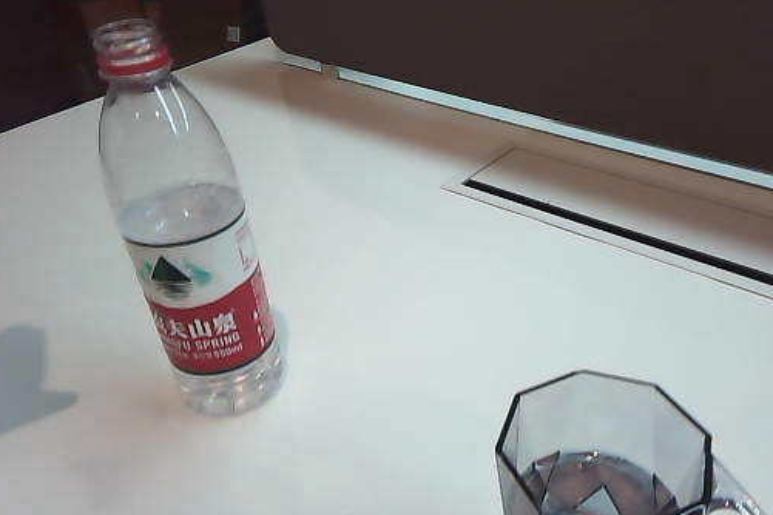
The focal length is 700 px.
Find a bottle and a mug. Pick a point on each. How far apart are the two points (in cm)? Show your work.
Bottle: at (172, 182), depth ≈ 34.3 cm
Mug: at (614, 483), depth ≈ 32.2 cm
Gap in the image plane ≈ 25.3 cm
Depth gap = 34.3 − 32.2 = 2.1 cm
Distance = √(gap in the image plane² + depth gap²) = √(25.3² + 2.1²) = 25.4 cm
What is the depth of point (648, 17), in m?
0.606
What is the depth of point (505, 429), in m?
0.280
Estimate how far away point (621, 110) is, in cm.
67.3
